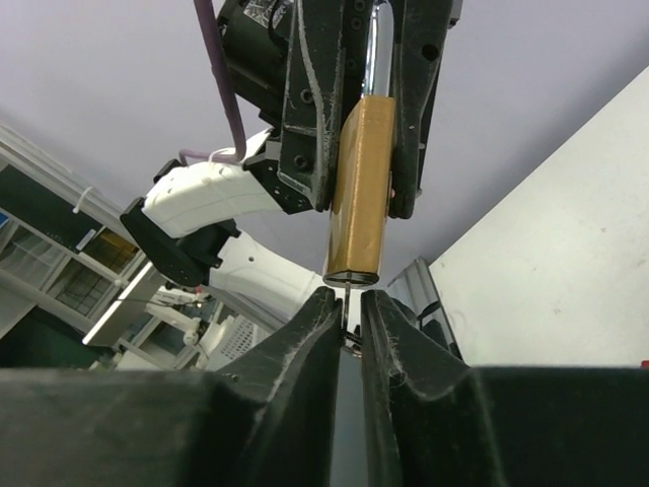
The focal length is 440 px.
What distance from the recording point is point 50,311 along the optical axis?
9.654ft

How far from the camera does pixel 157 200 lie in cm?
46.4

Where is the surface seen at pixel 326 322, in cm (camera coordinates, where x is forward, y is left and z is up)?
(11.1, -0.1, -2.0)

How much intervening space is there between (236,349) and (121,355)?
81.86 inches

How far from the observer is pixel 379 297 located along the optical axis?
131 millimetres

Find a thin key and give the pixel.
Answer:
(347, 295)

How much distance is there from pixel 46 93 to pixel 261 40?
1.962 feet

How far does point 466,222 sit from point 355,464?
0.458 m

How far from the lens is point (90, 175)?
2.535 feet

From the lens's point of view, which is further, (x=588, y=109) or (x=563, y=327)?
(x=588, y=109)

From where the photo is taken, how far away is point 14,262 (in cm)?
282.0

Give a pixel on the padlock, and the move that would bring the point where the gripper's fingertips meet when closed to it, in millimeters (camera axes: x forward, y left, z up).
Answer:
[360,193], offset (-30, -1, 32)

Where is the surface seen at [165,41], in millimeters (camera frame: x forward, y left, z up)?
(667, 234, 300)

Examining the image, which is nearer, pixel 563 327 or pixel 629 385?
pixel 629 385

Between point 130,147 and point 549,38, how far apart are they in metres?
0.698

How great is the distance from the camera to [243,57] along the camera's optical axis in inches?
11.02

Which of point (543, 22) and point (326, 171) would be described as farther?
point (543, 22)

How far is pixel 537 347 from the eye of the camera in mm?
495

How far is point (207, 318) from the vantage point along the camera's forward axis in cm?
156.5
